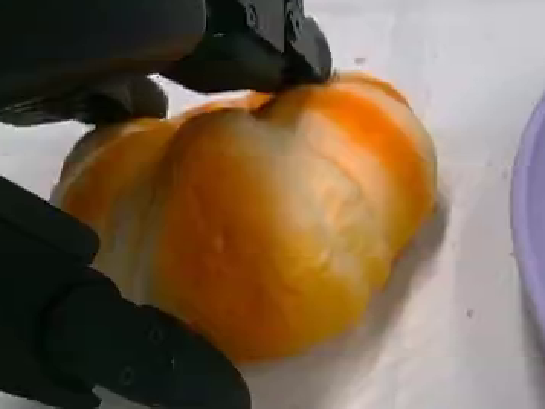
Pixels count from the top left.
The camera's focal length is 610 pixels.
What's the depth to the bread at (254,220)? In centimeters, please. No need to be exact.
roughly 13 cm
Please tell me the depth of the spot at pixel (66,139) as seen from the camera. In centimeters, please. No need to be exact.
roughly 23 cm
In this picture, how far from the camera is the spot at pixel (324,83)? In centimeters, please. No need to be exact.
roughly 15 cm
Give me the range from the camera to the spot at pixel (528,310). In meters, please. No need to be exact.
roughly 0.15 m
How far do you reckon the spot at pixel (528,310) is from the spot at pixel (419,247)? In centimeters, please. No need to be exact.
roughly 3 cm
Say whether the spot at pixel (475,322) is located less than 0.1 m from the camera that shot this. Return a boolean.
false
